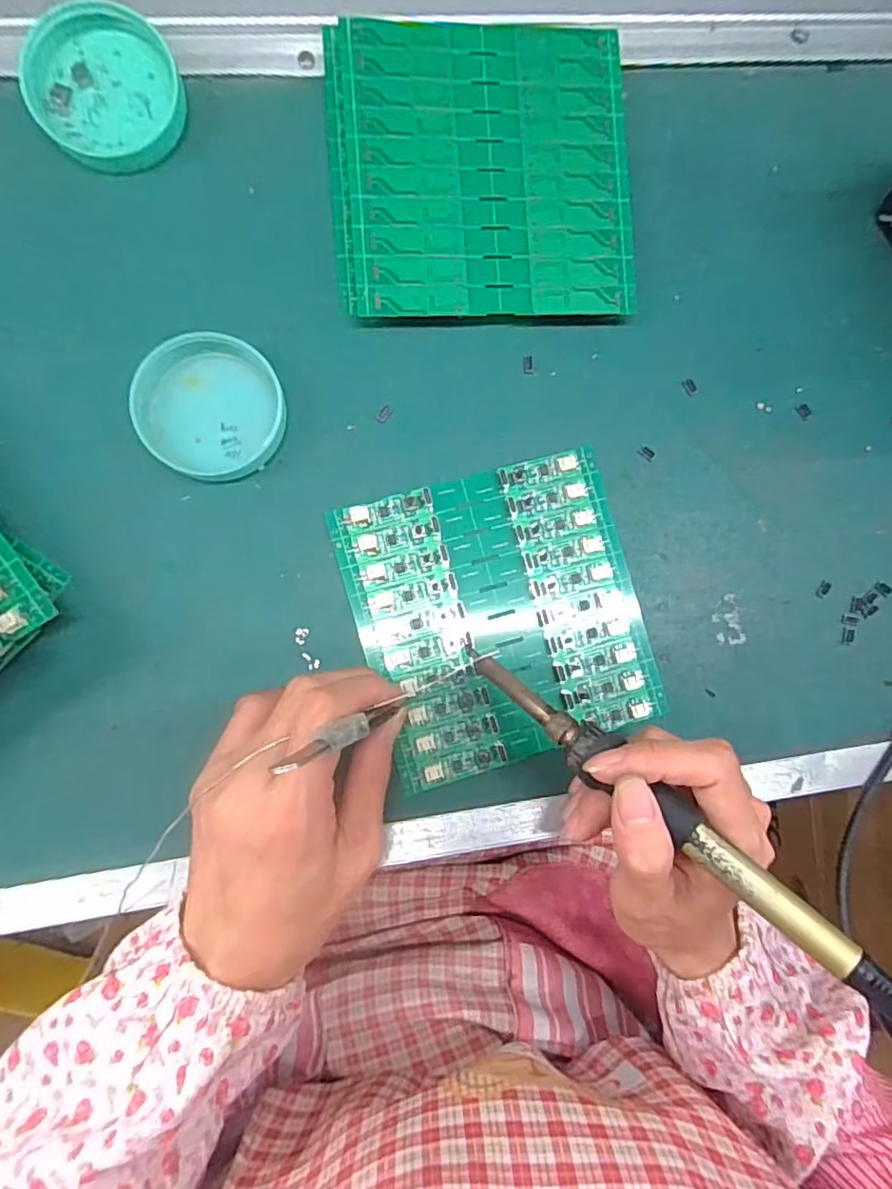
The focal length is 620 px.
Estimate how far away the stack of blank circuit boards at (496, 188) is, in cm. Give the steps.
Edge pixels: (329, 170), (628, 170)
Real span ~ 14.7 cm
Span in the image = 628 - 329 = 299 px
Distance = focal length * real span / span in the image = 620 * 14.7 / 299 = 30.5 cm
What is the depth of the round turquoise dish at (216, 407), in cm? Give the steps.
Edge pixels: (127, 407), (287, 407)
Real span ~ 7.3 cm
Span in the image = 287 - 127 = 160 px
Distance = focal length * real span / span in the image = 620 * 7.3 / 160 = 28.3 cm
